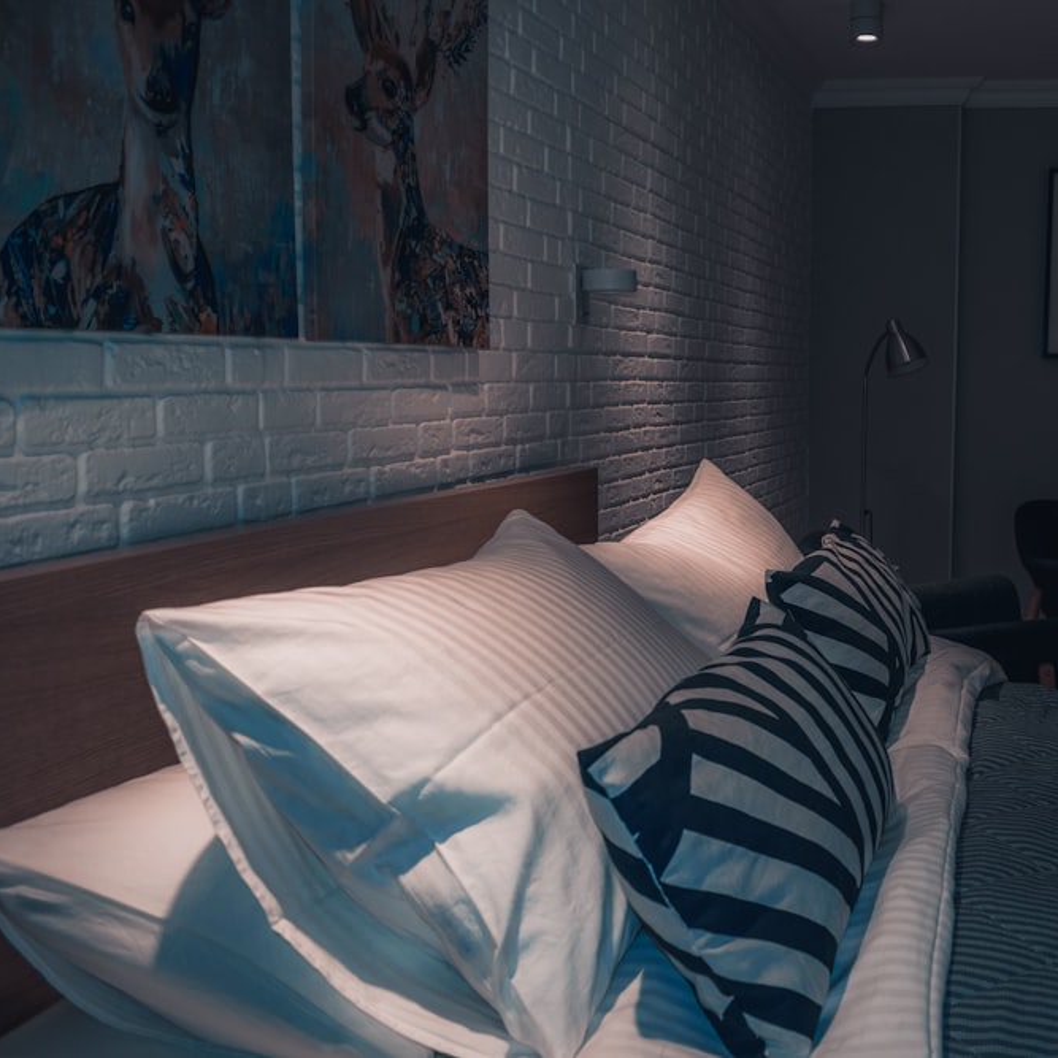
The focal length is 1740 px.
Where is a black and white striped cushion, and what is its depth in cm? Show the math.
Location: (857, 617)
Edge pixels: (817, 549), (900, 695)
Size in pixels = sqrt((900 - 817)^2 + (695 - 549)^2) = 168 px
Physical size ≈ 34.4 cm
Depth = focal length * physical size / size in pixels = 1740 * 34.4 / 168 = 356.3 cm
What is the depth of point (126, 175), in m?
2.881
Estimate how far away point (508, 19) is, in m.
3.769
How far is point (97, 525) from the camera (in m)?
2.890
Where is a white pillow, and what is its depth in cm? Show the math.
Location: (703, 557)
Edge pixels: (636, 589), (778, 521)
Size in pixels = sqrt((778 - 636)^2 + (589 - 521)^2) = 157 px
Physical size ≈ 34.0 cm
Depth = focal length * physical size / size in pixels = 1740 * 34.0 / 157 = 376.8 cm
